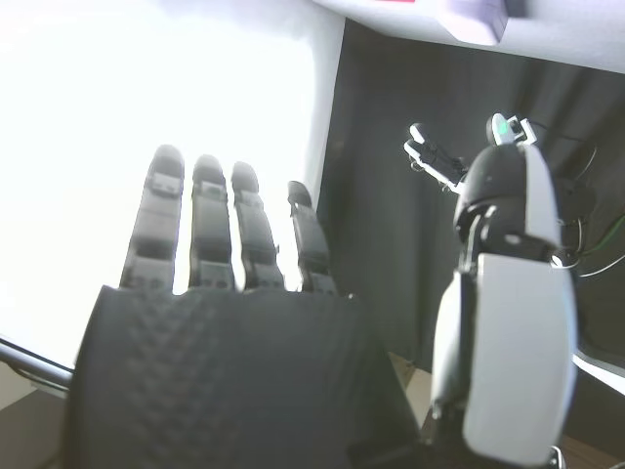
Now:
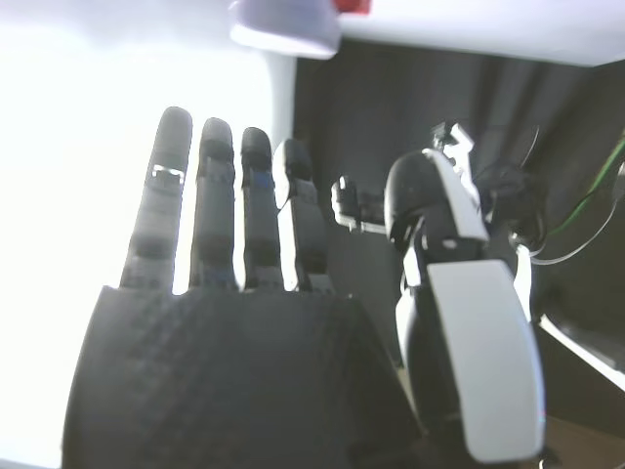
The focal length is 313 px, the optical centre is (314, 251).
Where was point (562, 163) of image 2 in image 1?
[599, 172]
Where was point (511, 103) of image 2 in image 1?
[550, 107]
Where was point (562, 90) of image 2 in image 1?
[605, 97]
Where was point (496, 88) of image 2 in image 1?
[536, 92]
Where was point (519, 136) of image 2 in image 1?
[556, 141]
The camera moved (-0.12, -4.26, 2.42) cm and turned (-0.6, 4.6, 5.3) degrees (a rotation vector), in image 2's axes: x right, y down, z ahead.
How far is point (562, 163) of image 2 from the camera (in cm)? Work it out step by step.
Match in image 1: (599, 172)
Lens distortion: too large to triangulate
Depth by eye ≈ 76.4 cm
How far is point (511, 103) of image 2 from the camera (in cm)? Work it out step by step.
Match in image 1: (550, 107)
Lens distortion: too large to triangulate
Depth by eye ≈ 74.5 cm
